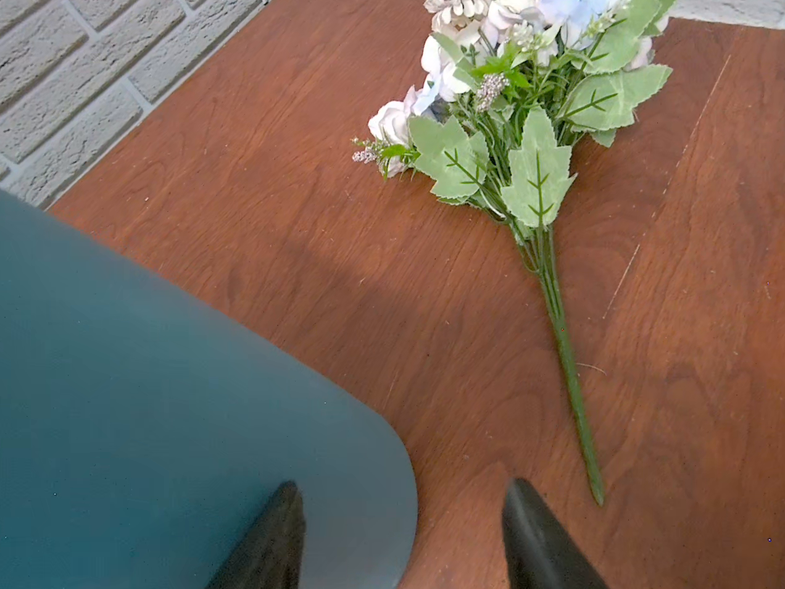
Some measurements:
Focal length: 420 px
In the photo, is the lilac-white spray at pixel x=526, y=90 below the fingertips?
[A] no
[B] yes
A
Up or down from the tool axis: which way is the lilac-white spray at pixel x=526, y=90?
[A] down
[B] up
B
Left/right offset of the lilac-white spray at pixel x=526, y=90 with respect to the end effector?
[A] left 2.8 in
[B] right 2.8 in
B
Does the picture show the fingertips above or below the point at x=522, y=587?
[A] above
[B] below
A
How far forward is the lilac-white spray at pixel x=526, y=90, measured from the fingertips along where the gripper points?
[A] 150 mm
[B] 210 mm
B
